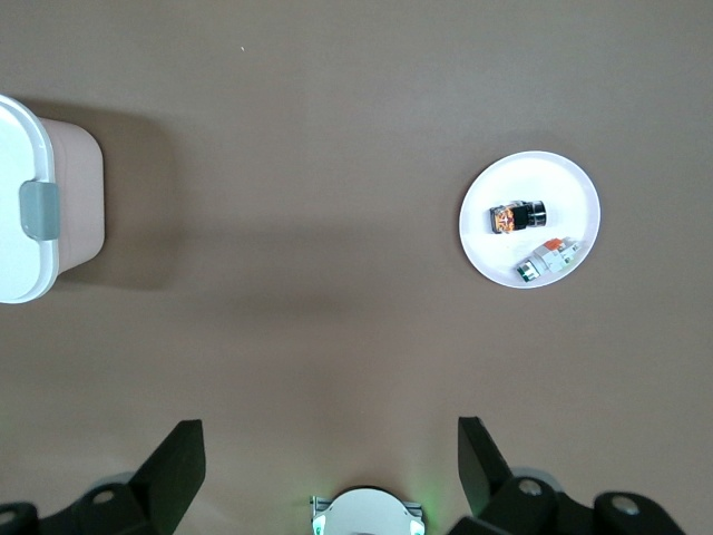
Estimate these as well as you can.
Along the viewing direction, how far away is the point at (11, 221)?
about 48.0 cm
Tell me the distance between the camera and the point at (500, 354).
about 64.1 cm
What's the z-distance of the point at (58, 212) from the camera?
about 48.8 cm
